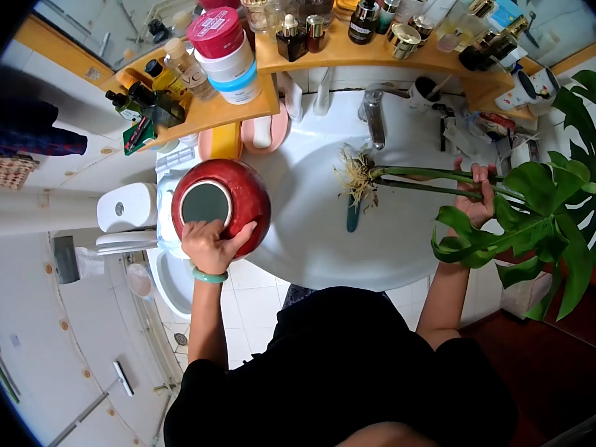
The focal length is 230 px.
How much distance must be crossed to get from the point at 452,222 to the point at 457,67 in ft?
0.788

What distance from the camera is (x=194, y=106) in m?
0.369

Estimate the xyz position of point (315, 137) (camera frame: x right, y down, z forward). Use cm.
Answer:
(4.2, -21.2, 54.0)

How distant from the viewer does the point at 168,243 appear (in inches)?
20.55

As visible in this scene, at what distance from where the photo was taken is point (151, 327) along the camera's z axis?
1344 mm

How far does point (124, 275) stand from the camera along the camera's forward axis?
1205 millimetres

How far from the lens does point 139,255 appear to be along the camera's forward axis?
1.527m

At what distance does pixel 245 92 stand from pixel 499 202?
0.403 m

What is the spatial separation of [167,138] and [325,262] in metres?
0.472

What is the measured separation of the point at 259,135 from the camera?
0.513 m

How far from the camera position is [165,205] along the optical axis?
20.38 inches

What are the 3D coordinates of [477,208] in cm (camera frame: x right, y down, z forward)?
(30.7, -2.4, 30.5)

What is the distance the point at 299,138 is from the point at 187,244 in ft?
1.192

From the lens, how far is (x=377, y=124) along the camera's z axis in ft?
1.504

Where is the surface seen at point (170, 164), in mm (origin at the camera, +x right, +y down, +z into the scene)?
(-360, -162, 561)

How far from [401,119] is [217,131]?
1.590 feet

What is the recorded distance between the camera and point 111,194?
2.353 ft

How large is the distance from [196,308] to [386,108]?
0.644 metres
